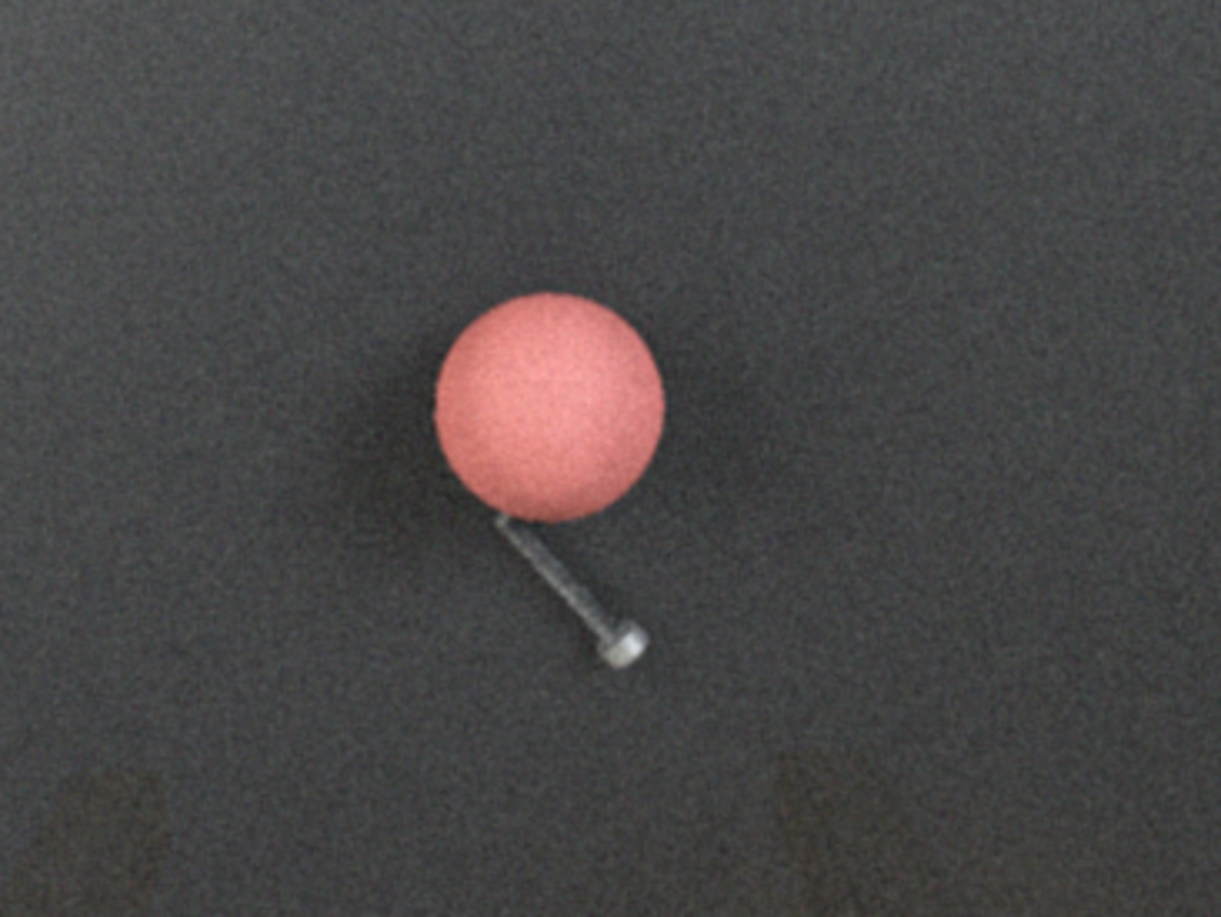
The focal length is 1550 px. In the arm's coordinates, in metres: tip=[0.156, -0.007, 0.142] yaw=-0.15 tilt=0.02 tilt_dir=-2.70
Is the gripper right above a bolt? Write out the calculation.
Bolt: pixel (578, 595)
Where the gripper would land: (472, 531)
Gap right in the picture: about 0.016 m
Gap up in the picture: about -0.009 m
Picture right, in the arm's axes = (cos(yaw), sin(yaw)) = (cos(-0.15), sin(-0.15)) = (0.989, -0.149)
Picture up, in the arm's axes = (-sin(yaw), cos(yaw)) = (0.149, 0.989)
Move = gap right * picture right + gap up * picture up = 0.016 * (0.989, -0.149) + (-0.009) * (0.149, 0.989) = (0.014, -0.011) m
Goal = tip + move = (0.156, -0.007) + (0.014, -0.011) = (0.170, -0.018) m
Length of the move = sqrt(0.014^2 + (-0.011)^2) = 0.018 m
Lined up (within 0.02 m)? 0.018 < 0.02, so yes
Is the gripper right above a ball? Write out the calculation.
Ball: pixel (548, 408)
Where the gripper would land: (472, 531)
Gap right in the picture: about 0.011 m
Gap up in the picture: about 0.030 m
Picture right, in the arm's axes = (cos(yaw), sin(yaw)) = (cos(-0.15), sin(-0.15)) = (0.989, -0.149)
Picture up, in the arm's axes = (-sin(yaw), cos(yaw)) = (0.149, 0.989)
Move = gap right * picture right + gap up * picture up = 0.011 * (0.989, -0.149) + 0.030 * (0.149, 0.989) = (0.015, 0.028) m
Goal = tip + move = (0.156, -0.007) + (0.015, 0.028) = (0.171, 0.021) m
Length of the move = sqrt(0.015^2 + 0.028^2) = 0.032 m
Lined up (within 0.02 m)? 0.032 >= 0.02, so no
